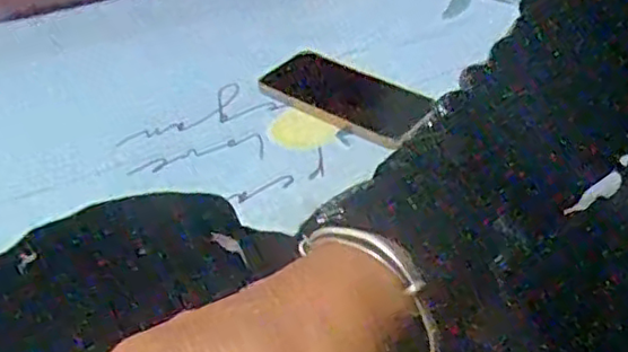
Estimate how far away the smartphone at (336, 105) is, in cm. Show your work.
Edge pixels: (272, 69), (418, 126)
Actual span parallel to the image plane ~ 14.8 cm
Apparent span = sqrt((418 - 272)**2 + (126 - 69)**2) = 157 px
Focal length ~ 710 px
Distance = focal length * actual span / apparent span = 710 * 14.8 / 157 = 66.9 cm
